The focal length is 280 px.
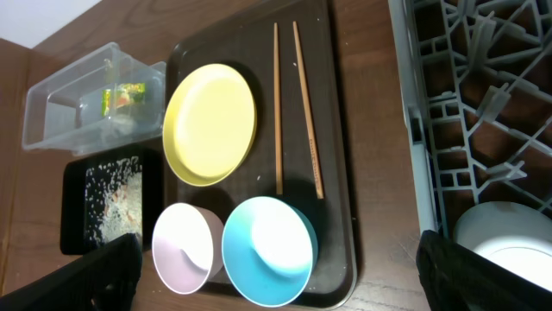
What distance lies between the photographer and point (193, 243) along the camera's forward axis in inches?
16.29

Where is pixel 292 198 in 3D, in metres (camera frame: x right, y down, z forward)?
(0.024, 0.055, 0.352)

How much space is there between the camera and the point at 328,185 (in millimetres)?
330

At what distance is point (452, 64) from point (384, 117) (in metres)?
0.079

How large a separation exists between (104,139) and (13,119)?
1.793 ft

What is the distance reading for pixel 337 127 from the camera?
32.9 cm

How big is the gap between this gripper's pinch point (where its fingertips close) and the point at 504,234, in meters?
0.162

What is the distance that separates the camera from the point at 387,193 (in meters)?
0.299

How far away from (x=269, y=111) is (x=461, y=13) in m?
0.232

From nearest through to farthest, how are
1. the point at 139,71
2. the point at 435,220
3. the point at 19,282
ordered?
the point at 435,220 → the point at 139,71 → the point at 19,282

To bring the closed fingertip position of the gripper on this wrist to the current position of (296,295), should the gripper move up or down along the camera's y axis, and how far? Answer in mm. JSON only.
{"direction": "down", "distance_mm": 110}

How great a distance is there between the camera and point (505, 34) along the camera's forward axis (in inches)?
9.95

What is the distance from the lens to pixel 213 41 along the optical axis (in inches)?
17.91

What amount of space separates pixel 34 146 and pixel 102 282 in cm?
62.3

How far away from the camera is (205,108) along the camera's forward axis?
1.462ft

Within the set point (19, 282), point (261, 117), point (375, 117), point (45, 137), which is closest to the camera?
point (375, 117)

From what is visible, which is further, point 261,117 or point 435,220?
point 261,117

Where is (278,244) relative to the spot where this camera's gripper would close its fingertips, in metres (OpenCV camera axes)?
(0.006, 0.078, 0.258)

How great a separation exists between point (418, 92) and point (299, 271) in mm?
235

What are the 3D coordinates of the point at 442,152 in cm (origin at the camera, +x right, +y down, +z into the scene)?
(16.2, -0.2, 26.8)

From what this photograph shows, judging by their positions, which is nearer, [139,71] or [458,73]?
[458,73]

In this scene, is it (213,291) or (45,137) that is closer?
(213,291)

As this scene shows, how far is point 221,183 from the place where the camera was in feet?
1.359

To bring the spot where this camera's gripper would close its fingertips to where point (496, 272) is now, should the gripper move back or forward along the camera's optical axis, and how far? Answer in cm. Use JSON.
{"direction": "back", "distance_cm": 2.9}

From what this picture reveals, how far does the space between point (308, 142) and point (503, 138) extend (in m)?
0.192

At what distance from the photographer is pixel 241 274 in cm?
33.9

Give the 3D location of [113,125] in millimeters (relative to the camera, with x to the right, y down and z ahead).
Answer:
(-256, -45, 446)
